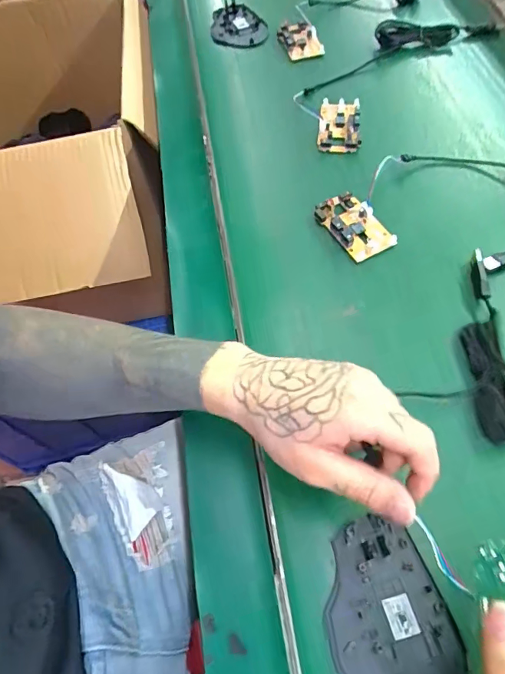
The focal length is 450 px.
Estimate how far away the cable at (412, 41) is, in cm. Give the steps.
Endpoints: (301, 91), (499, 28)
True span ≈ 26.3 cm
Span in pixels = √((499 − 301)² + (91 − 28)²) = 208 px
Distance from the camera = focal length × true span ÷ span in pixels = 450 × 26.3 ÷ 208 = 56.9 cm
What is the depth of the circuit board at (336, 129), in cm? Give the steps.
Endpoints: (340, 98), (339, 153)
True span ≈ 6.1 cm
Span in pixels = √((340 − 339)² + (153 − 98)²) = 55 px
Distance from the camera = focal length × true span ÷ span in pixels = 450 × 6.1 ÷ 55 = 49.9 cm
